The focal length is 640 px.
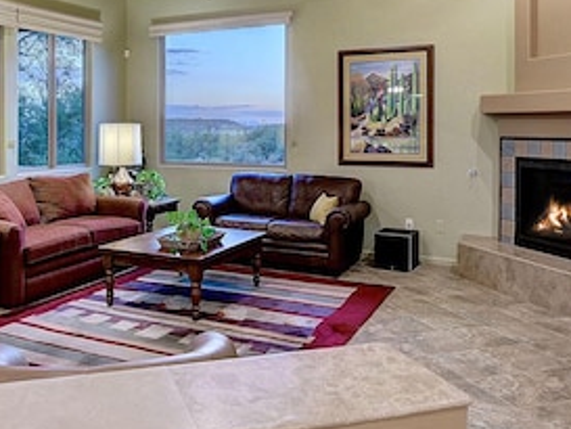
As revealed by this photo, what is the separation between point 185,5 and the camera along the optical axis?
741 centimetres

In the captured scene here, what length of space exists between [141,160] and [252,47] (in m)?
1.83

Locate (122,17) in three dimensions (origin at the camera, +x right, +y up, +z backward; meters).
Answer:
(-2.05, 2.47, -7.69)

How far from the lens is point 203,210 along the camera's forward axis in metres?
6.49

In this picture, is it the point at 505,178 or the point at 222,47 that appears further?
the point at 222,47

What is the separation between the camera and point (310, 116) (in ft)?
23.3

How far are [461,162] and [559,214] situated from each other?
1.06m

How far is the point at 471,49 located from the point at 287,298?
10.0 ft

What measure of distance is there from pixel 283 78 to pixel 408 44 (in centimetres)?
141

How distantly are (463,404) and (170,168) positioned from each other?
7022mm

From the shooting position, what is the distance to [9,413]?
865mm

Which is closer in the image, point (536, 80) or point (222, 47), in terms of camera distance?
point (536, 80)

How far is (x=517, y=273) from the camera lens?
5446 millimetres

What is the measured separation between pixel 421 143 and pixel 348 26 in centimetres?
145

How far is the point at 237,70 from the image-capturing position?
7386mm

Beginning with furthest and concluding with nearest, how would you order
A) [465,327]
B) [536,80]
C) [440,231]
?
[440,231] → [536,80] → [465,327]

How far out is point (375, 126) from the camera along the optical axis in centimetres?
681

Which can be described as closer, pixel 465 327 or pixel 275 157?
pixel 465 327

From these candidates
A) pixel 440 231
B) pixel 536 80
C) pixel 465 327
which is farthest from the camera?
pixel 440 231

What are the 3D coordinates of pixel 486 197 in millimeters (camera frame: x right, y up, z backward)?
(1855, 180, -6380)

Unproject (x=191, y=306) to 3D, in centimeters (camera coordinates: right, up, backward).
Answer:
(-71, -67, -476)

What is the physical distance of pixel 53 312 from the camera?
461 centimetres

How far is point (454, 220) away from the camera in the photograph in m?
6.55
